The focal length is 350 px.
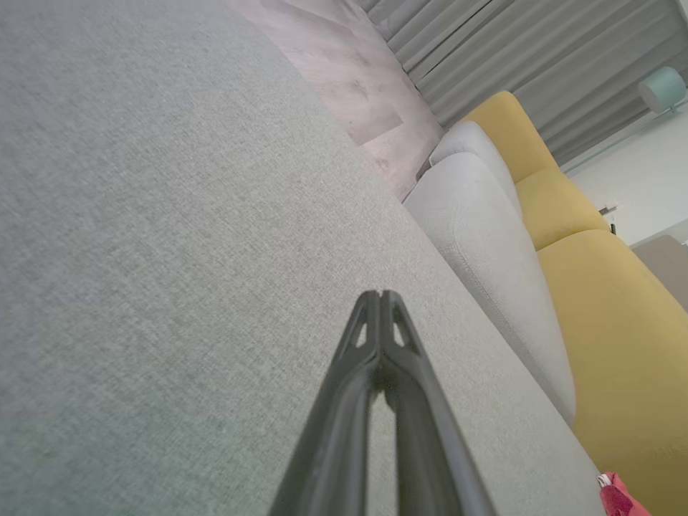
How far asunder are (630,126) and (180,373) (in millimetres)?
3873

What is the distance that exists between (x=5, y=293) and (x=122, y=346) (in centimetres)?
3.6

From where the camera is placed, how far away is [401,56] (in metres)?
3.229

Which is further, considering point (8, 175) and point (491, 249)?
point (491, 249)

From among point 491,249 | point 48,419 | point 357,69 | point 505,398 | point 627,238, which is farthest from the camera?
point 357,69

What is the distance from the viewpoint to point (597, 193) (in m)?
2.257

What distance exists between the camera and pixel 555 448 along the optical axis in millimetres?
352

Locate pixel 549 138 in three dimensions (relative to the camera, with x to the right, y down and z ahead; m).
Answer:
(1.898, -1.112, 3.101)

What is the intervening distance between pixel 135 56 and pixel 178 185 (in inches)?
3.58

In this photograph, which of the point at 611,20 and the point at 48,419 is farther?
the point at 611,20

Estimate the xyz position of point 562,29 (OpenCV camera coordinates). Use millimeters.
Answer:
(1799, -1892, 2738)

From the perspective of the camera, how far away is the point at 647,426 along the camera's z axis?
64.8cm

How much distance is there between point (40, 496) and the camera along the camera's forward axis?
0.095m

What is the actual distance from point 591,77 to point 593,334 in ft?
9.568

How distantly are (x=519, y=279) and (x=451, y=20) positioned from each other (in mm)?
3090

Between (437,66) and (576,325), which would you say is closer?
(576,325)

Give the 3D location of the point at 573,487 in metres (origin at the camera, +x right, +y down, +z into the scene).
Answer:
(0.247, 0.248, 0.338)

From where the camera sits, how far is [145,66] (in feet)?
0.678

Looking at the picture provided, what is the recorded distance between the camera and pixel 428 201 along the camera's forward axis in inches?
35.80

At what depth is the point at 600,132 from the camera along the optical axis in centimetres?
294.3

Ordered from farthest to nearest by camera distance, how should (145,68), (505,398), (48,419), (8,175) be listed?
(505,398) > (145,68) > (8,175) > (48,419)

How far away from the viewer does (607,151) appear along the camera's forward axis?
270.5 cm

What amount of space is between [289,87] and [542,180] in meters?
2.399
